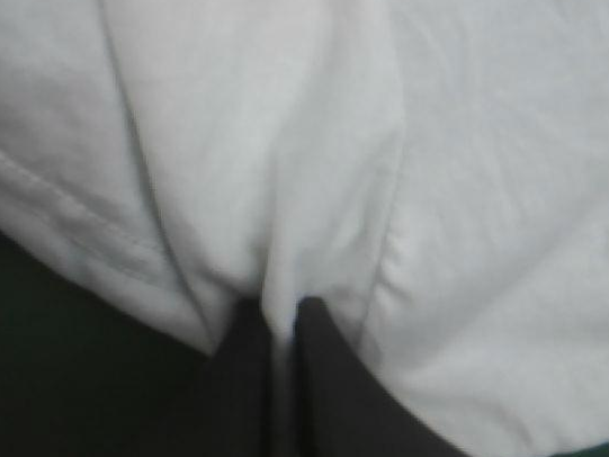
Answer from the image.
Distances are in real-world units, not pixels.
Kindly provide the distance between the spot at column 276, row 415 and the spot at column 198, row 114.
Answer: about 58 millimetres
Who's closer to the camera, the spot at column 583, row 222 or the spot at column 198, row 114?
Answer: the spot at column 198, row 114
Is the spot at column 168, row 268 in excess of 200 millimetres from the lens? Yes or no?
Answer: no
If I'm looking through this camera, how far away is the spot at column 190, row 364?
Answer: about 114 millimetres
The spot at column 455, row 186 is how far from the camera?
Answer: about 117 millimetres
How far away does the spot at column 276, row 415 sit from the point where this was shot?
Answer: about 108 millimetres
